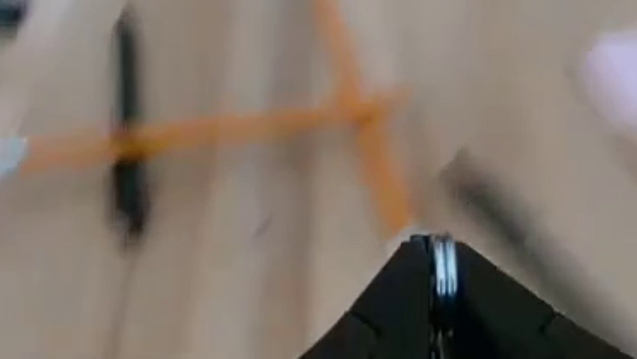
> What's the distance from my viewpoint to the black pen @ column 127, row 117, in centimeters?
approx. 26.7 centimeters
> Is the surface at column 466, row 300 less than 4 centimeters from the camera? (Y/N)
N
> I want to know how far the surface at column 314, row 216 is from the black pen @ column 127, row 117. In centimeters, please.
approx. 10.5 centimeters
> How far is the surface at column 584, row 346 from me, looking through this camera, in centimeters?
approx. 6.2 centimeters
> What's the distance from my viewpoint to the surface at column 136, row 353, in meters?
approx. 0.205 meters
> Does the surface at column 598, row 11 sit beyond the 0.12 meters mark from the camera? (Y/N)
Y
